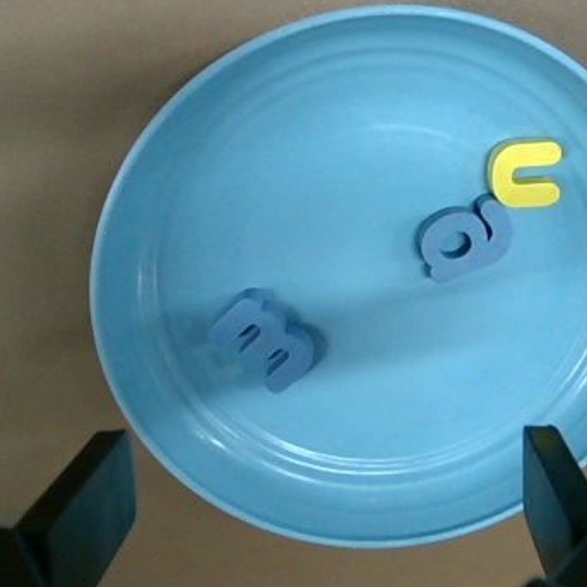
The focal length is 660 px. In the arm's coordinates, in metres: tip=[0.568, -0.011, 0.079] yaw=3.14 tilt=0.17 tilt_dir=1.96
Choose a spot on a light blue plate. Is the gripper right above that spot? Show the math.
Light blue plate: at (166, 213)
Spot straight below the gripper: (326, 302)
Offset right in the picture ≈ -0.051 m
Offset up in the picture ≈ 0.038 m
Picture right, in the arm's axes = (cos(yaw), sin(yaw)) = (cos(3.14), sin(3.14)) = (-1.000, 0.002)
Picture up, in the arm's axes = (-sin(yaw), cos(yaw)) = (-0.002, -1.000)
Move = offset right · picture right + offset up · picture up = -0.051 · (-1.000, 0.002) + 0.038 · (-0.002, -1.000) = (0.051, -0.038) m
New position = tip + move = (0.568, -0.011) + (0.051, -0.038) = (0.619, -0.049) m
Length of the move = √(0.051² + (-0.038)²) = 0.064 m
Lined up (within 0.02 m)? 0.064 ≥ 0.02, so no
